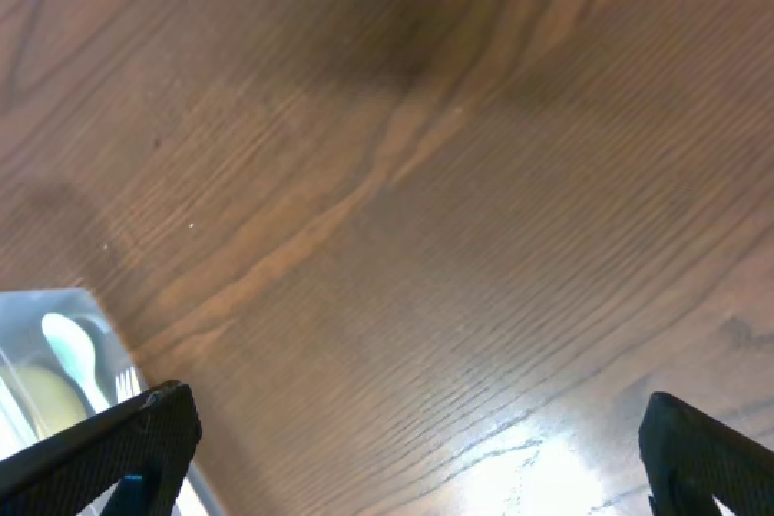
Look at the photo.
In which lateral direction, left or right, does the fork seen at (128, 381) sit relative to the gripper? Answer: left
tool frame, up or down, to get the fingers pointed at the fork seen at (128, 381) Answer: down
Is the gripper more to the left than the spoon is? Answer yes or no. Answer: no
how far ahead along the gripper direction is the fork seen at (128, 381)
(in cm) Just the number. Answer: 19.6
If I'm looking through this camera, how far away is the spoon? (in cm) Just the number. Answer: 32.0
